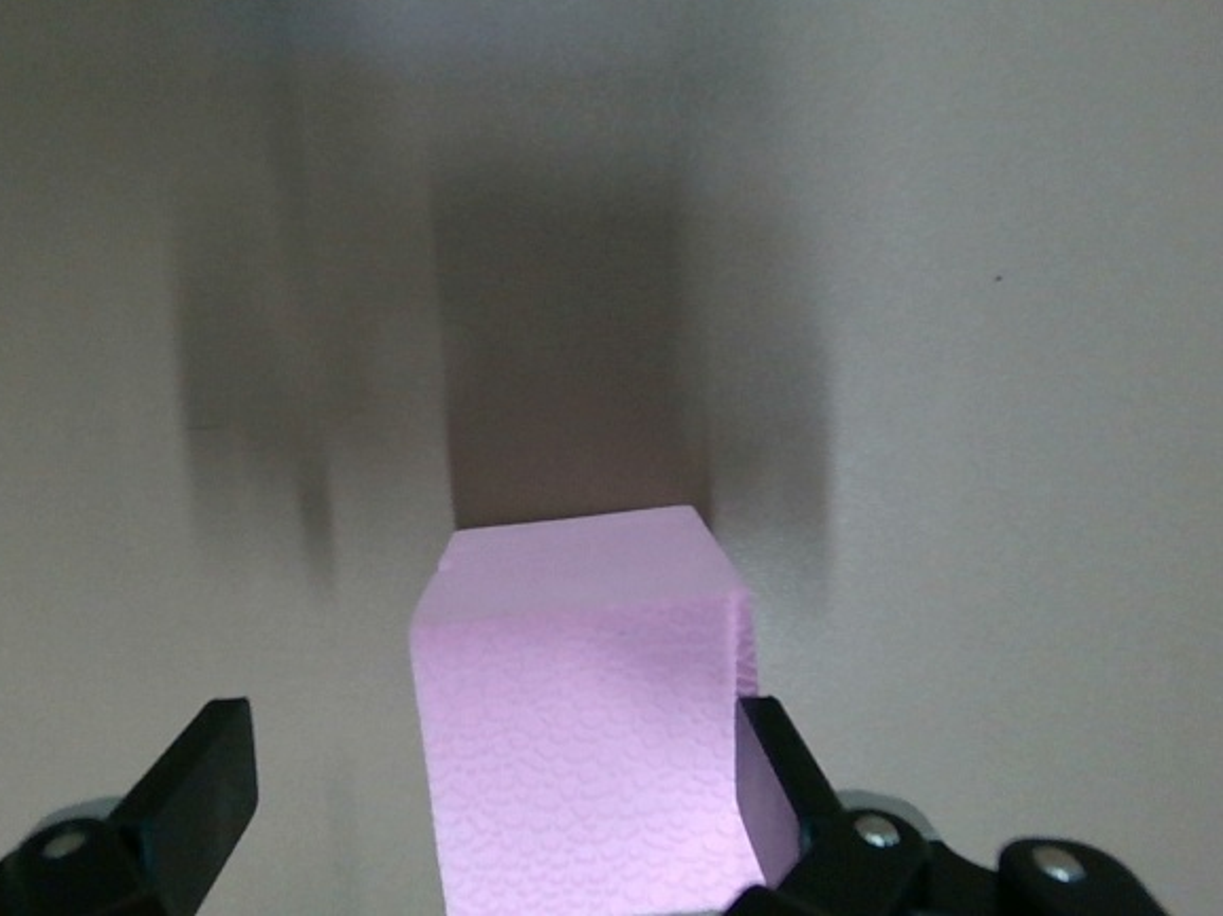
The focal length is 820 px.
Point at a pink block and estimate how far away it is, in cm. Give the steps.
Pixel: (580, 646)
Endpoints: (424, 734), (736, 703)
Span in the image = √((736 - 424)² + (734 - 703)²) = 314 px
Real span ≈ 5.6 cm
Depth = focal length × real span / span in the image = 820 × 5.6 / 314 = 14.6 cm
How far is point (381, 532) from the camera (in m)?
0.206
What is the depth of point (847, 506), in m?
0.196
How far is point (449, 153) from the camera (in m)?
0.191
